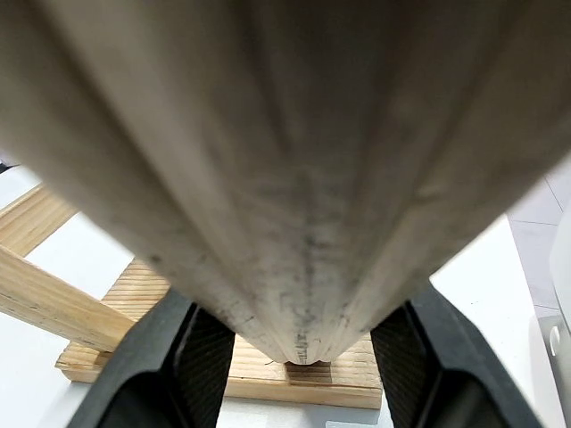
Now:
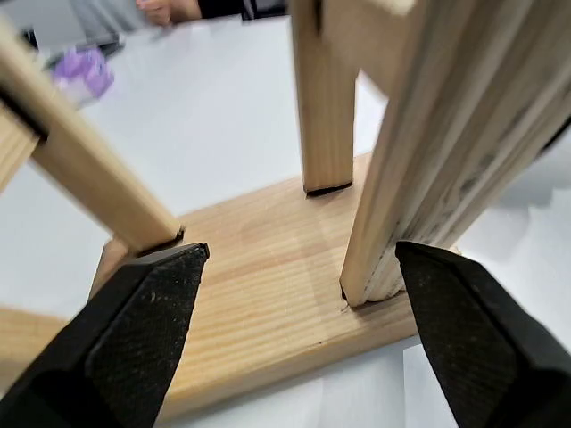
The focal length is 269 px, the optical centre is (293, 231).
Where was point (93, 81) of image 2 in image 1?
hidden
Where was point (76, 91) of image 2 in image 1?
hidden
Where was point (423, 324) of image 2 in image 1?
on the gripper
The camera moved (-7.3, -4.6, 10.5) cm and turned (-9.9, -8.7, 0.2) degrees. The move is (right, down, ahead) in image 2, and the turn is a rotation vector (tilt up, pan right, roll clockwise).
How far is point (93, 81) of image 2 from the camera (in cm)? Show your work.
Same point in image 1: hidden, so can't triangulate
Estimated depth ≈ 51.5 cm
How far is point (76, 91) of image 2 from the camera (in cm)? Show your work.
Same point in image 1: hidden, so can't triangulate
Estimated depth ≈ 50.7 cm
